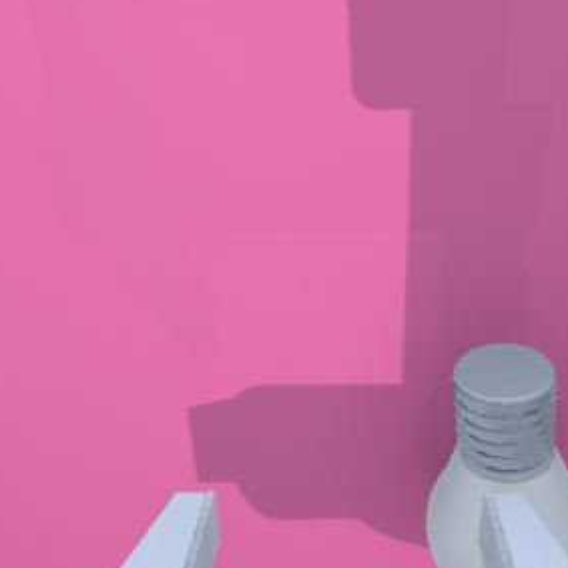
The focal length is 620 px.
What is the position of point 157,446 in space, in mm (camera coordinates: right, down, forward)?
(-39, 51, 201)

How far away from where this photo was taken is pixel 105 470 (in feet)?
0.678

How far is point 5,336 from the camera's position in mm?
186

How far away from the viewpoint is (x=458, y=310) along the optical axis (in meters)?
0.171

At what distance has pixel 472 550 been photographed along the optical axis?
157 mm

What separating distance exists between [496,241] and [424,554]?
0.120m

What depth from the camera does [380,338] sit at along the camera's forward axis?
0.177 meters

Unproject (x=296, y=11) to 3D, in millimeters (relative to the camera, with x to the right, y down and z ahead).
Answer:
(3, -61, 141)

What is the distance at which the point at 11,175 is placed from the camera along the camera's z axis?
164 millimetres

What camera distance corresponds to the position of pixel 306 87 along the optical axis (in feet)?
0.486

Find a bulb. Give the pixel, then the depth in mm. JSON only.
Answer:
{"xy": [504, 462], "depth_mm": 151}

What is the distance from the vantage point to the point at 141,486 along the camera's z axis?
0.685 feet
